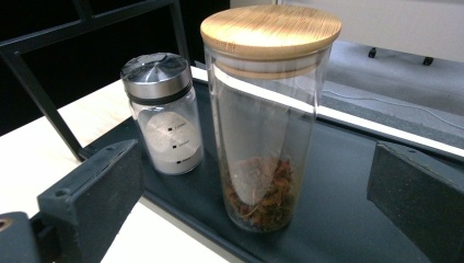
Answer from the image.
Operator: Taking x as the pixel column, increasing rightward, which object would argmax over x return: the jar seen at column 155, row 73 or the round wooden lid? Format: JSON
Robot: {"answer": "the round wooden lid"}
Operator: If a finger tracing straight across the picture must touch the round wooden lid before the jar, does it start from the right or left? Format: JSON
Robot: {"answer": "right"}
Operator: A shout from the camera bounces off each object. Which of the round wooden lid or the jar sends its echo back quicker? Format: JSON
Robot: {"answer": "the round wooden lid"}
